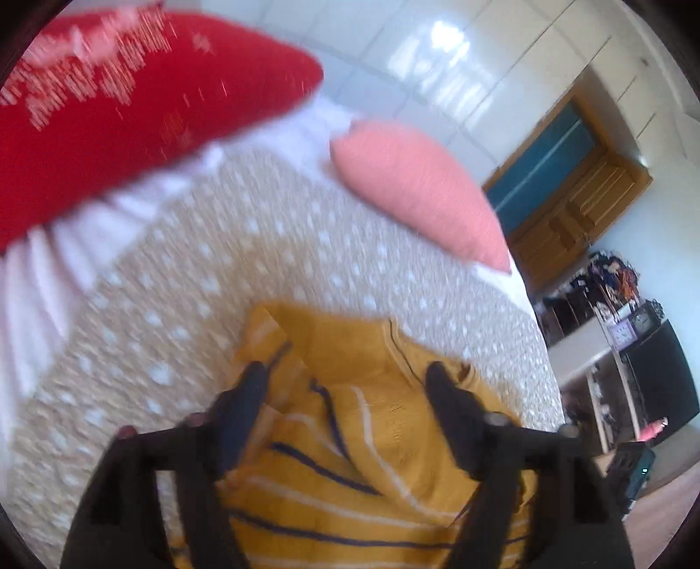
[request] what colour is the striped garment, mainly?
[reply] mustard yellow
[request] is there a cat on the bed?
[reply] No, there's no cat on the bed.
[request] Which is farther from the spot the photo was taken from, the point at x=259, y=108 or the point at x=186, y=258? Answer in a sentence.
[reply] It's the point at x=259, y=108.
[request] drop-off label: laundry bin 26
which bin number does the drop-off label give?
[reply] It gives laundry bin 26.
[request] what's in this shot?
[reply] A gripper is over a bed with a striped piece of clothing on it, a couple of pillows, and a doorway and cluttered shelves in the background.
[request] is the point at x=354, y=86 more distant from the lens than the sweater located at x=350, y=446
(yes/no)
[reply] yes
